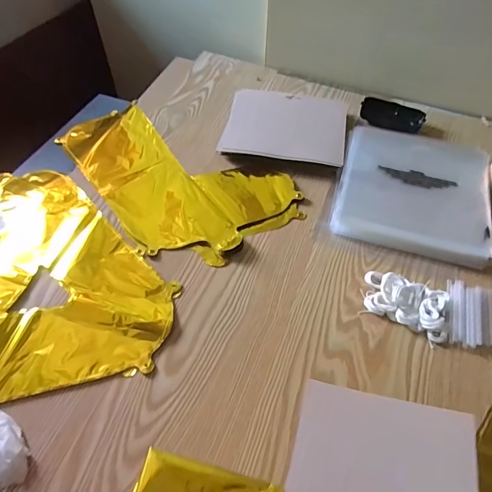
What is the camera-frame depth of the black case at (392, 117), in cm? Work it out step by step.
Opposite edges: (360, 108), (423, 123)
Physical size across the line of sight ≈ 11.9 cm
Apparent size = √((423 - 360)² + (123 - 108)²) = 65 px
Focal length ≈ 390 px
Depth = focal length × physical size / apparent size = 390 × 11.9 / 65 = 71.4 cm
